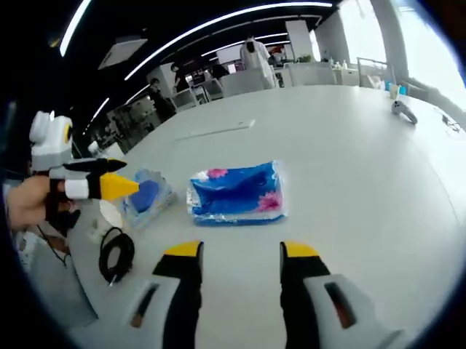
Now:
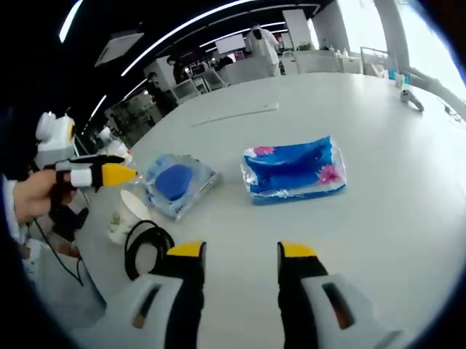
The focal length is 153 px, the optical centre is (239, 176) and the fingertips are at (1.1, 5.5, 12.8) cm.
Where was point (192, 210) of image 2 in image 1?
[149, 224]
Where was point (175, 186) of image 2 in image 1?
[144, 200]
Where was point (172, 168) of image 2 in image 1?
[146, 182]
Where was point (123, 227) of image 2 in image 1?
[100, 231]
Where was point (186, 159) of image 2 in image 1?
[157, 175]
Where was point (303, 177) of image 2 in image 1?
[244, 202]
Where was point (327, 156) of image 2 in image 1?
[271, 182]
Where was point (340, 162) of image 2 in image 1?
[280, 190]
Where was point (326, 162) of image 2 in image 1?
[270, 188]
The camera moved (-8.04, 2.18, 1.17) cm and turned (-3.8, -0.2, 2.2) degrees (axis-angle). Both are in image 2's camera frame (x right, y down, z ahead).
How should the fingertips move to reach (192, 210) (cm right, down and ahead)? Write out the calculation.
Match in image 1: (149, 224)
Lens distortion: too large to triangulate
Depth ≈ 22.6 cm
Right of the camera ≈ -7.4 cm
Down from the camera ≈ 5.4 cm
Offset = (right, down, depth) - fingertips = (-7.4, 5.4, 22.6) - (1.1, 5.5, 12.8) = (-8.5, -0.1, 9.8) cm
Between the fingers? no
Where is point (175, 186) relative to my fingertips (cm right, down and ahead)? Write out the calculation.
Match in image 1: (144, 200)
Lens distortion: too large to triangulate
Depth ≈ 26.6 cm
Right of the camera ≈ -12.0 cm
Down from the camera ≈ 1.9 cm
Offset = (right, down, depth) - fingertips = (-12.0, 1.9, 26.6) - (1.1, 5.5, 12.8) = (-13.1, -3.6, 13.8) cm
Between the fingers? no
